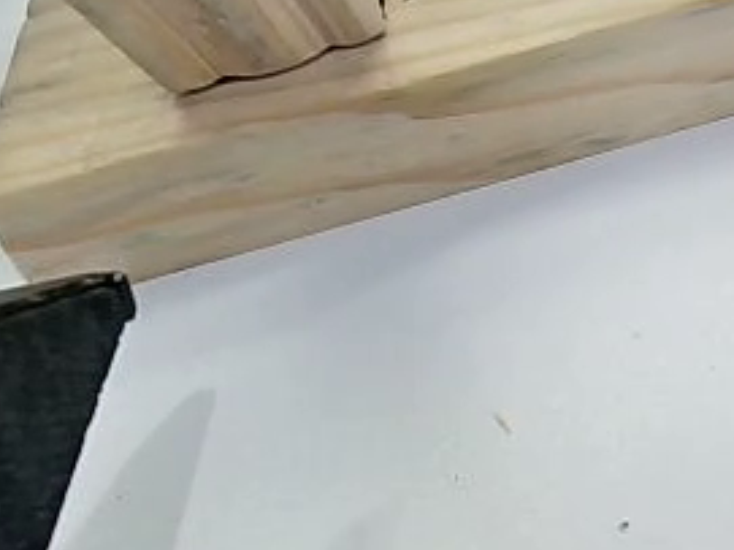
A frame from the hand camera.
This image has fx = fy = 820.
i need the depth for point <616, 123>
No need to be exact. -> 14 cm.
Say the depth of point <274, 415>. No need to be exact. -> 13 cm.
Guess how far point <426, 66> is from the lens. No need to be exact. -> 13 cm.
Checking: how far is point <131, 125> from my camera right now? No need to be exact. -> 14 cm.
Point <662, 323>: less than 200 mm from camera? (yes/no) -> Yes.
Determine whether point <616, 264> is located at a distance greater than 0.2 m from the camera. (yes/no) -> No.
